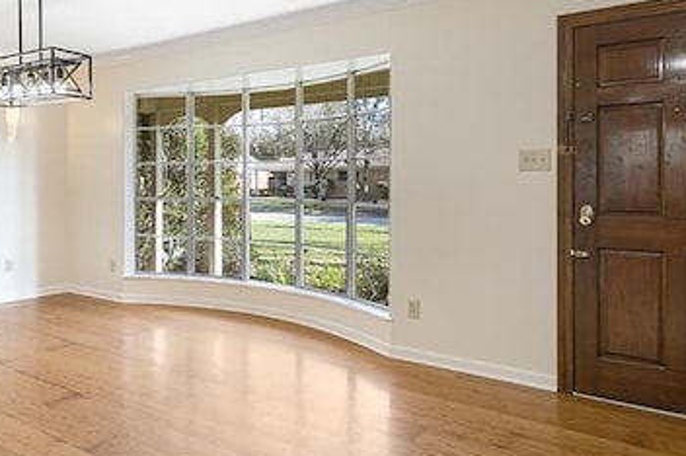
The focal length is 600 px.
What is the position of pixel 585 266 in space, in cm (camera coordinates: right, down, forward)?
(137, 20, 366)

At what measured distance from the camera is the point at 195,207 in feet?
19.5

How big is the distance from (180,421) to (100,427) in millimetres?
397

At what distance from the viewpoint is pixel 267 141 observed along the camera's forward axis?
5.52 metres

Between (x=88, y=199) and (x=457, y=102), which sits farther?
(x=88, y=199)

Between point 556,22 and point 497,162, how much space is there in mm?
902

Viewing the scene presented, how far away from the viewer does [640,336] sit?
11.7ft

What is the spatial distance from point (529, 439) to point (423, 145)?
1.90 meters

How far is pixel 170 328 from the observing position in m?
5.04

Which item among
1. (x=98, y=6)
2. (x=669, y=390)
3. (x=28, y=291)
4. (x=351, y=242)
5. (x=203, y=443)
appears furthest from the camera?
(x=28, y=291)

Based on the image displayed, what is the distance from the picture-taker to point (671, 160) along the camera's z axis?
3.38 meters

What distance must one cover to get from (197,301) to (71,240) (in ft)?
5.79

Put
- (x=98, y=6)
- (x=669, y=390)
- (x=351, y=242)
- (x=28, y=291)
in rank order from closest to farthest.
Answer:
1. (x=669, y=390)
2. (x=98, y=6)
3. (x=351, y=242)
4. (x=28, y=291)

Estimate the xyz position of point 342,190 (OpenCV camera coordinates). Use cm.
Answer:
(-2, -33, 505)

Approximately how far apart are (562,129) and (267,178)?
2.75m

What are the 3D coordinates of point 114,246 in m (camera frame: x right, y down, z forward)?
(-2.37, 0.19, 6.04)

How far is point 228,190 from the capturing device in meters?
5.78

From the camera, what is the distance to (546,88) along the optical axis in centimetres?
368

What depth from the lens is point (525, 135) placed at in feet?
12.4

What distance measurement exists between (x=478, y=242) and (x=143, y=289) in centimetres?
353

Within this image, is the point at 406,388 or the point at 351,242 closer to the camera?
the point at 406,388

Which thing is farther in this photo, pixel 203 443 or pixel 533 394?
pixel 533 394

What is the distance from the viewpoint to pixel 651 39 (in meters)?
3.37
